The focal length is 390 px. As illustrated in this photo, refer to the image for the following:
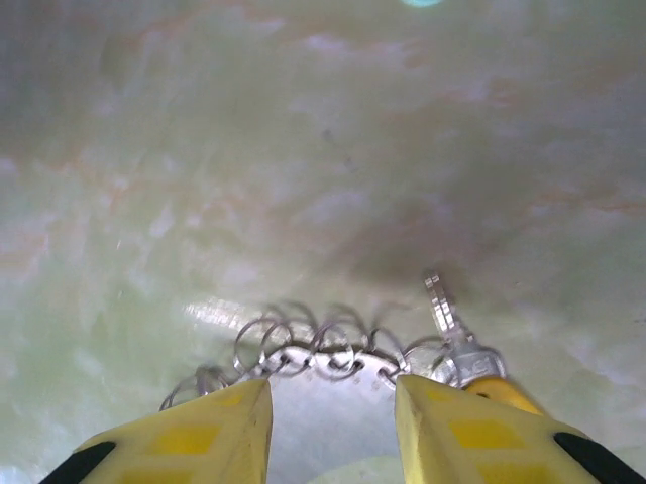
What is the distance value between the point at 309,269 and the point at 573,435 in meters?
0.100

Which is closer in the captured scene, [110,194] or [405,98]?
[405,98]

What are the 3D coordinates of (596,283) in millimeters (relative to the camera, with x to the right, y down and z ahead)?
(90, 14, 129)

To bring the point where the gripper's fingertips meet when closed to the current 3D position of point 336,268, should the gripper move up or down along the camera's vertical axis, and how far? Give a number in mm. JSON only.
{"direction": "up", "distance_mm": 27}

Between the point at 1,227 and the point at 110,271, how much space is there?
59mm

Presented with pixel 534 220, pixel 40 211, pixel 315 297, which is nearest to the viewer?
pixel 534 220

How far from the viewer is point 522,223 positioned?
0.430ft

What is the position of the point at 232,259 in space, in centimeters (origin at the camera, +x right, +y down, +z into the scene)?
(-3.7, 0.7, 15.6)

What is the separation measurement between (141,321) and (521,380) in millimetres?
154

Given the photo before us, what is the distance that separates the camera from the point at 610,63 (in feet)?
0.389

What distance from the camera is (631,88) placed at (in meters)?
0.118

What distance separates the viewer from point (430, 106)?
13.1 cm

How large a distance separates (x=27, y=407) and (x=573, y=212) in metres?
0.255

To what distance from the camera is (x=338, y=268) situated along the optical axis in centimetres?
14.7

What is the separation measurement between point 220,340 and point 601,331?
0.462ft

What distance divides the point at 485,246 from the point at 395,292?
3.5 centimetres

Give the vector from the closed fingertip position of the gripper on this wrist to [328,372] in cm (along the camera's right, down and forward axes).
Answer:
(-0.1, 1.5, 6.1)

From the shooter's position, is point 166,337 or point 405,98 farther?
point 166,337

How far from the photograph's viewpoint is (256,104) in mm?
144

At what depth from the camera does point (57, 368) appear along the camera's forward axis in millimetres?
184

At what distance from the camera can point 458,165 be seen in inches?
5.22

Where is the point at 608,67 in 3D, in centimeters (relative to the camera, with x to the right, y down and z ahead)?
(8.6, -5.4, 11.9)

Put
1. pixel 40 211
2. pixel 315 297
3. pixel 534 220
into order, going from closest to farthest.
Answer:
1. pixel 534 220
2. pixel 315 297
3. pixel 40 211

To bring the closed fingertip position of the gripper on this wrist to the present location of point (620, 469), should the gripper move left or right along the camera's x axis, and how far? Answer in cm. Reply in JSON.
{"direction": "right", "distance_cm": 4.0}

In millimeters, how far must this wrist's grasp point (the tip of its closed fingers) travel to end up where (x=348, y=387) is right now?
64

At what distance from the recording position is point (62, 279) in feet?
0.575

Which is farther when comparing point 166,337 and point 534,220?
point 166,337
